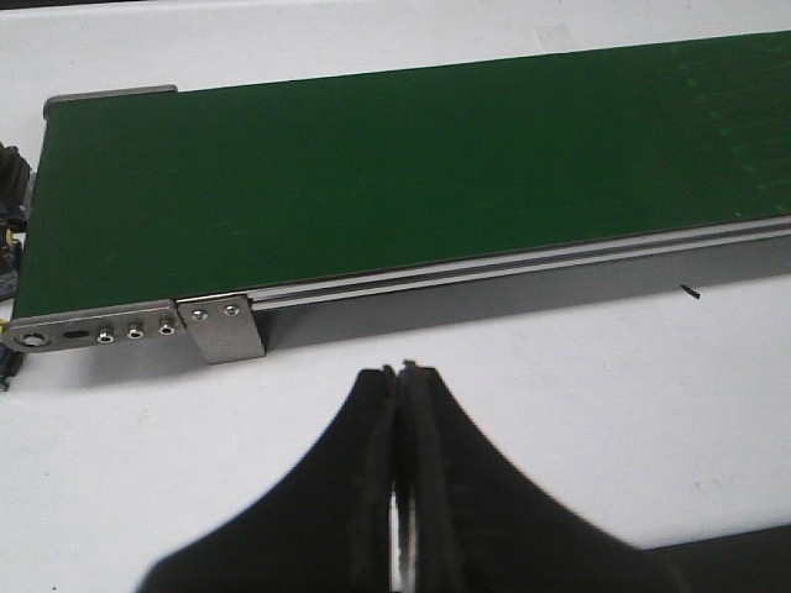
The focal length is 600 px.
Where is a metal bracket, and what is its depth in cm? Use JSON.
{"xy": [220, 324], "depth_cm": 31.9}
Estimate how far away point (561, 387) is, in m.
0.355
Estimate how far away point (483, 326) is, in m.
0.376
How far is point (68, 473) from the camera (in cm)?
32.1
